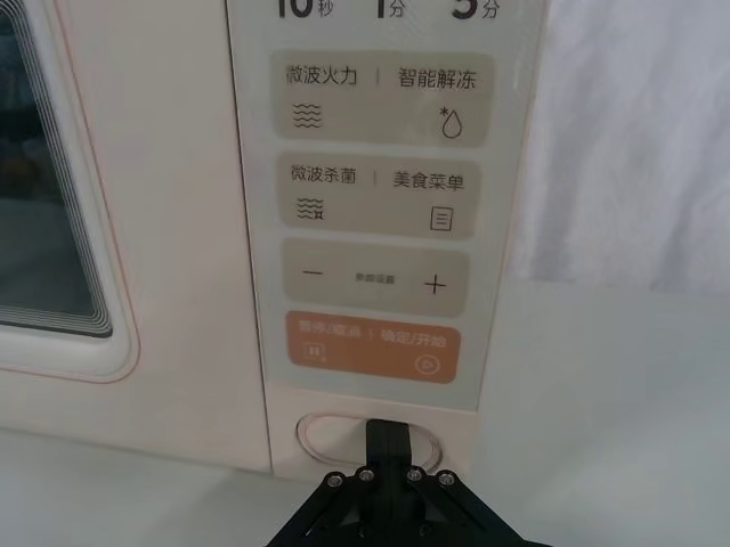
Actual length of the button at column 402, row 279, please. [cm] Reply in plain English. From one end to the other, the button at column 402, row 279 is roughly 5.7 centimeters.
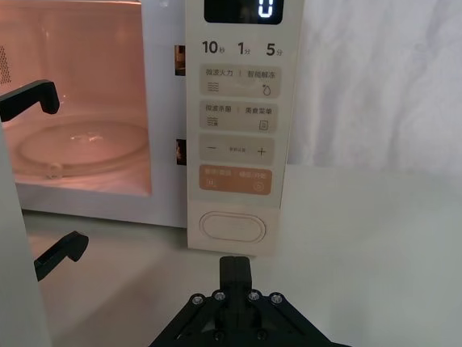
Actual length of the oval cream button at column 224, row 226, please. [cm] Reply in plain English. From one end to the other, the oval cream button at column 224, row 226 is roughly 5.6 centimeters.
